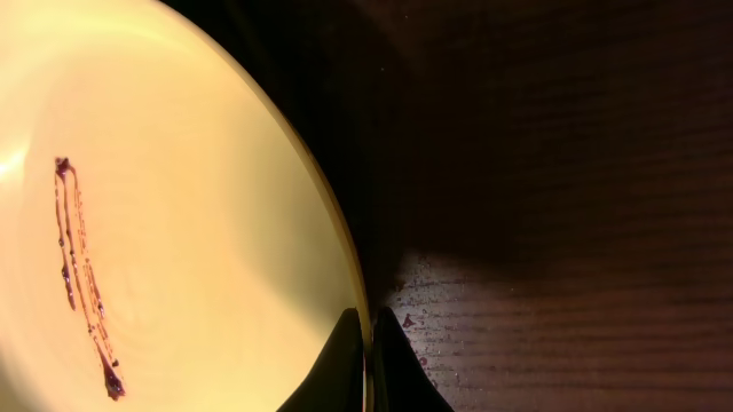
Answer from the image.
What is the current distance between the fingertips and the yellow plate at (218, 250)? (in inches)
Roughly 2.0 in.
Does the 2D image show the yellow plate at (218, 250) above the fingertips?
Yes.
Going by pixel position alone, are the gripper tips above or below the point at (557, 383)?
Above.
